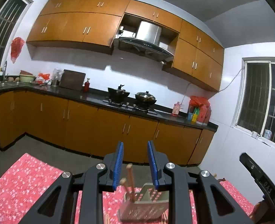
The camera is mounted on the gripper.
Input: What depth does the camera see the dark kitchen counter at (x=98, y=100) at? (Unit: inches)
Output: approximately 54.8 inches
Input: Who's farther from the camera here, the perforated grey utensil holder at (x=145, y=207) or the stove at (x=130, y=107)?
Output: the stove
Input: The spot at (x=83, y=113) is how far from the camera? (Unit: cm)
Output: approximately 124.3 centimeters
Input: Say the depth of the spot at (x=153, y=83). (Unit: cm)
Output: approximately 191.9 centimeters
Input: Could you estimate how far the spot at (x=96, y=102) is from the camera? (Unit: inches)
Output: approximately 49.4 inches
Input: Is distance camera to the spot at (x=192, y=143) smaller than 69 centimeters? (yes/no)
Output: no
